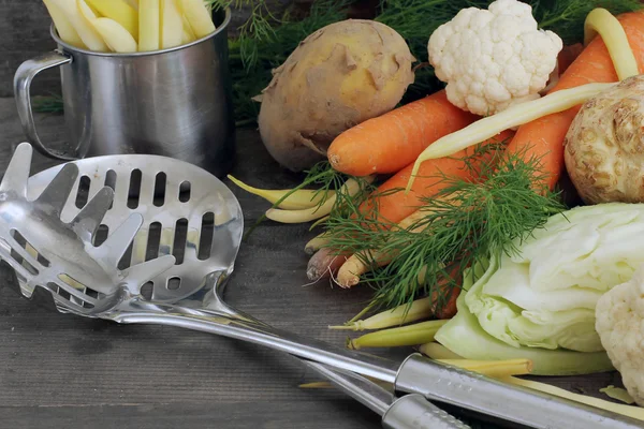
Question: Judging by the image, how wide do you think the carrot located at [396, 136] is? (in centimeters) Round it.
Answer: ~3 cm.

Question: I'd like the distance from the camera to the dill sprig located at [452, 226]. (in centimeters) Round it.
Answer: ~56 cm.

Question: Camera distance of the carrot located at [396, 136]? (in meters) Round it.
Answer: ~0.63 m.

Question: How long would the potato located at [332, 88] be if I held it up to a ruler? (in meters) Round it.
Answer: ~0.09 m.

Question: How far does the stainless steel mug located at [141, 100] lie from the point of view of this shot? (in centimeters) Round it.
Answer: ~62 cm.

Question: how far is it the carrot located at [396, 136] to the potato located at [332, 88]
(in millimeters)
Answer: ~43 mm.

